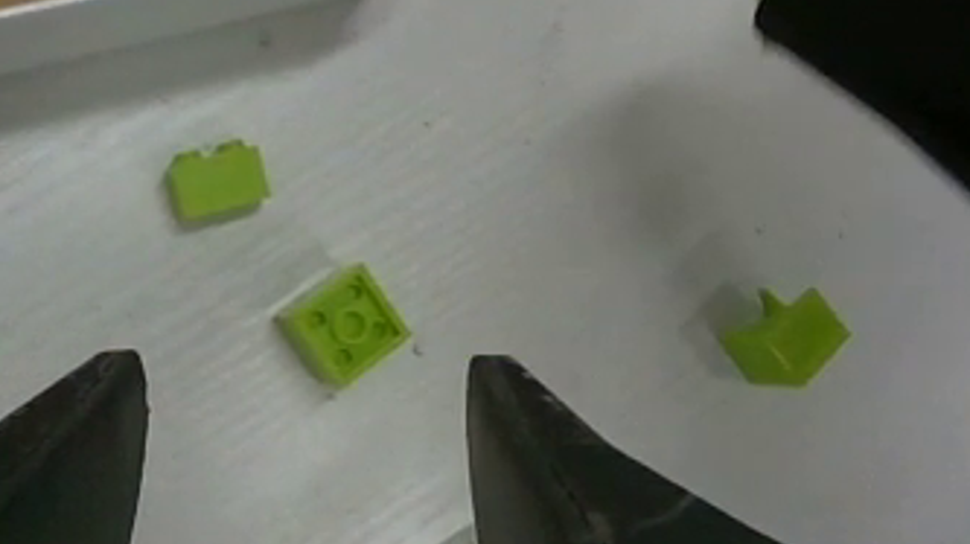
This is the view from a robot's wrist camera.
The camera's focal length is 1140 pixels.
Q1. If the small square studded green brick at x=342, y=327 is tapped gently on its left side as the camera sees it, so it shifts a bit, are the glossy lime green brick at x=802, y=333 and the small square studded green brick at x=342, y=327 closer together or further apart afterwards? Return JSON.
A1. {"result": "closer together"}

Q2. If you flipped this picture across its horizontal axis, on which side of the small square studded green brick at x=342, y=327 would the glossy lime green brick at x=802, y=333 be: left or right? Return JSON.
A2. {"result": "right"}

